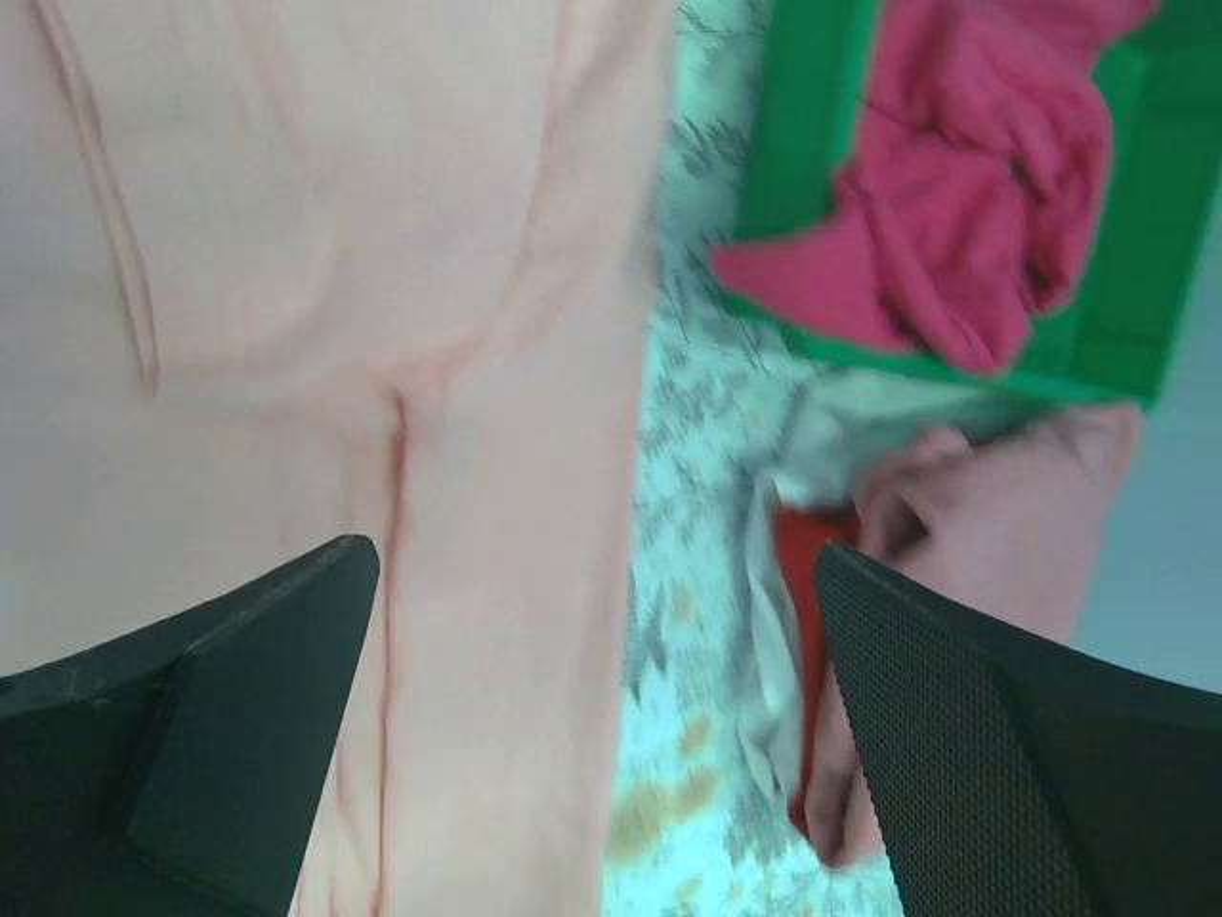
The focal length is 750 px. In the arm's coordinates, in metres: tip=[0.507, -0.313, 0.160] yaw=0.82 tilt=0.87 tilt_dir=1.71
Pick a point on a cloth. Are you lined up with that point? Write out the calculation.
Cloth: pixel (344, 344)
Where the gripper would land, going straight down: (352, 441)
Error right in the image ~ 0.000 m
Error up in the image ~ 0.033 m
Image right, in the arm's axes = (cos(yaw), sin(yaw)) = (cos(0.82), sin(0.82)) = (0.682, 0.731)
Image up, in the arm's axes = (-sin(yaw), cos(yaw)) = (-0.731, 0.682)
Move = error right * image right + error up * image up = 0.000 * (0.682, 0.731) + 0.033 * (-0.731, 0.682) = (-0.024, 0.023) m
Goal = tip + move = (0.507, -0.313) + (-0.024, 0.023) = (0.483, -0.290) m
Length of the move = sqrt((-0.024)**2 + 0.023**2) = 0.033 m
Lined up (within 0.02 m)? 0.033 >= 0.02, so no
